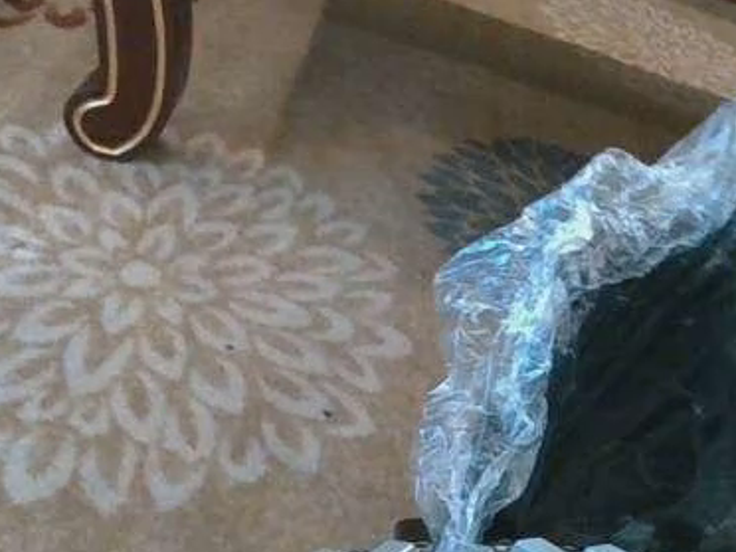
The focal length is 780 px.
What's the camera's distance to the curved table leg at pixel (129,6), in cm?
68.3cm.
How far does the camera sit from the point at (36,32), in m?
0.907m.
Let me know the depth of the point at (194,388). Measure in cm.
60.1cm.
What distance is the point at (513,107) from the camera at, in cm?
109.1cm.
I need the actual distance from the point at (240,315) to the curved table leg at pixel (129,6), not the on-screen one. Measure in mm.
272mm.
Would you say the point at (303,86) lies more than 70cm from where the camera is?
Yes.
